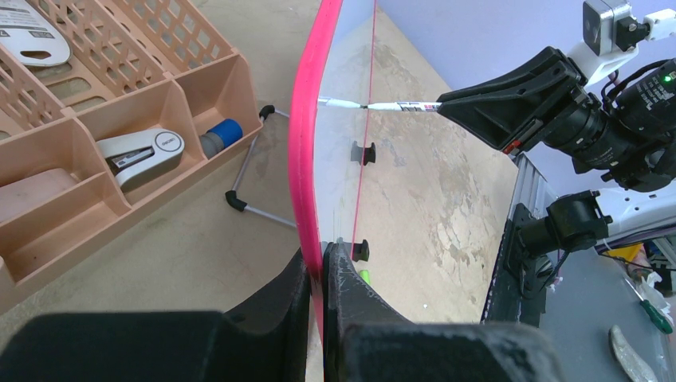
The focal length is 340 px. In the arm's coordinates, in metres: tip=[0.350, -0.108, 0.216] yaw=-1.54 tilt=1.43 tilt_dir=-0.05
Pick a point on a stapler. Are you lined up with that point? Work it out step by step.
Stapler: at (142, 154)
Going straight down, the gripper lands at: (209, 333)
Gap right in the picture ≈ -0.092 m
Gap up in the picture ≈ 0.117 m
Picture right, in the arm's axes = (cos(yaw), sin(yaw)) = (cos(-1.54), sin(-1.54)) = (0.031, -1.000)
Picture up, in the arm's axes = (-sin(yaw), cos(yaw)) = (1.000, 0.031)
Move = gap right · picture right + gap up · picture up = -0.092 · (0.031, -1.000) + 0.117 · (1.000, 0.031) = (0.114, 0.096) m
Target = tip + move = (0.350, -0.108) + (0.114, 0.096) = (0.464, -0.012) m
Distance to move = √(0.114² + 0.096²) = 0.149 m
Lined up (within 0.02 m)? 0.149 ≥ 0.02, so no
